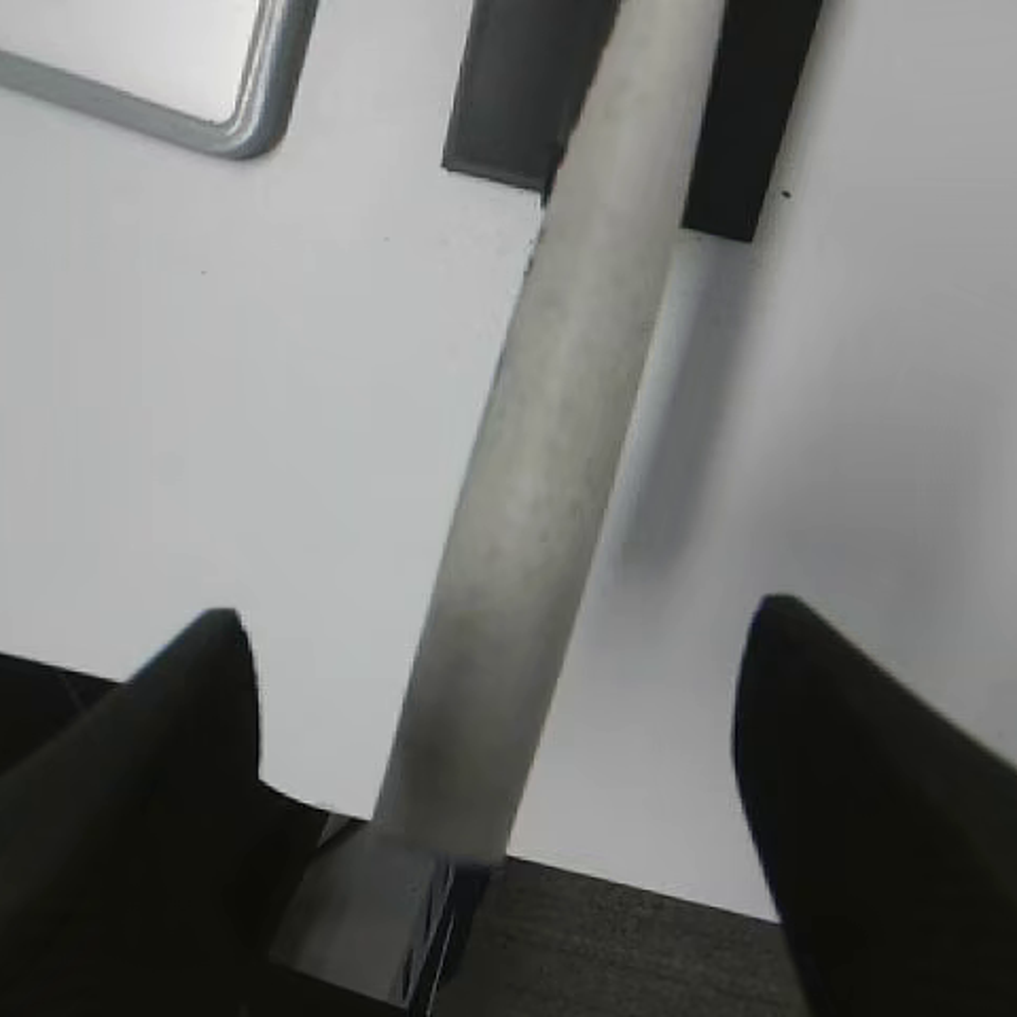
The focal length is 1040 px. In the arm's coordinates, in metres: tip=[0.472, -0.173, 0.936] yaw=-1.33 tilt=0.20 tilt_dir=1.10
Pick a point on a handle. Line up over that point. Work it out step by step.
Handle: pixel (541, 454)
Where the gripper would land: (504, 672)
Error right in the image ≈ 0.004 m
Error up in the image ≈ 0.027 m
Image right, in the arm's axes = (cos(yaw), sin(yaw)) = (cos(-1.33), sin(-1.33)) = (0.238, -0.971)
Image up, in the arm's axes = (-sin(yaw), cos(yaw)) = (0.971, 0.238)
Move = error right · image right + error up · image up = 0.004 · (0.238, -0.971) + 0.027 · (0.971, 0.238) = (0.027, 0.003) m
Target = tip + move = (0.472, -0.173) + (0.027, 0.003) = (0.499, -0.170) m
Length of the move = √(0.027² + 0.003²) = 0.027 m
Already lined up (within 0.02 m)? 0.027 ≥ 0.02, so no
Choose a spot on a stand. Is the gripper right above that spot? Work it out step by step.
Stand: pixel (528, 83)
Where the gripper would land: (504, 672)
Error right in the image ≈ -0.013 m, after correcting for the viewing angle (in raw pixels, the point is right of the landing spot)
Error up in the image ≈ 0.075 m
Image right, in the arm's axes = (cos(yaw), sin(yaw)) = (cos(-1.33), sin(-1.33)) = (0.238, -0.971)
Image up, in the arm's axes = (-sin(yaw), cos(yaw)) = (0.971, 0.238)
Move = error right · image right + error up · image up = -0.013 · (0.238, -0.971) + 0.075 · (0.971, 0.238) = (0.070, 0.030) m
Target = tip + move = (0.472, -0.173) + (0.070, 0.030) = (0.542, -0.143) m
Length of the move = √(0.070² + 0.030²) = 0.076 m
Lined up (within 0.02 m)? 0.076 ≥ 0.02, so no
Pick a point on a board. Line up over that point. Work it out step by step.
Board: pixel (229, 117)
Where the gripper would land: (504, 672)
Error right in the image ≈ -0.085 m
Error up in the image ≈ 0.067 m
Image right, in the arm's axes = (cos(yaw), sin(yaw)) = (cos(-1.33), sin(-1.33)) = (0.238, -0.971)
Image up, in the arm's axes = (-sin(yaw), cos(yaw)) = (0.971, 0.238)
Move = error right · image right + error up · image up = -0.085 · (0.238, -0.971) + 0.067 · (0.971, 0.238) = (0.045, 0.098) m
Target = tip + move = (0.472, -0.173) + (0.045, 0.098) = (0.517, -0.075) m
Length of the move = √(0.045² + 0.098²) = 0.108 m
Already lined up (within 0.02 m)? 0.108 ≥ 0.02, so no
